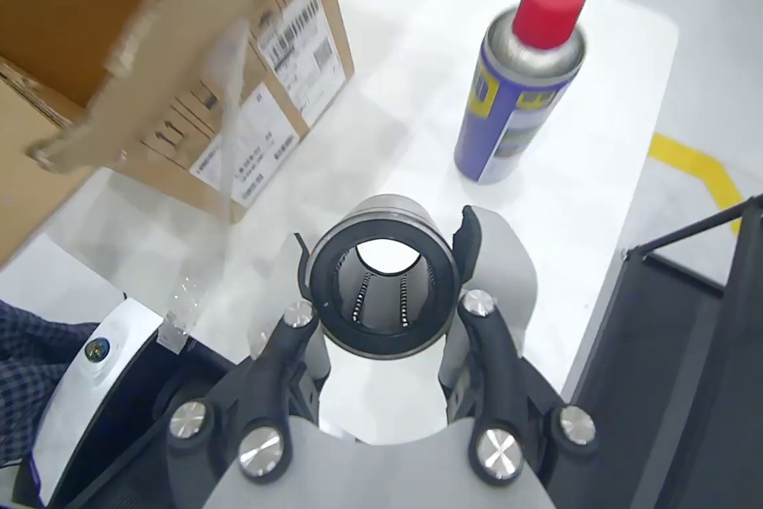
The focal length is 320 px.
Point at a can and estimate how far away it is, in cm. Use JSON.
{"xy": [534, 46], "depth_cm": 17.4}
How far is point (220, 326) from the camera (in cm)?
33.0
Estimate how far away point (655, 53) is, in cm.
34.9
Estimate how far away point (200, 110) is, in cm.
23.1
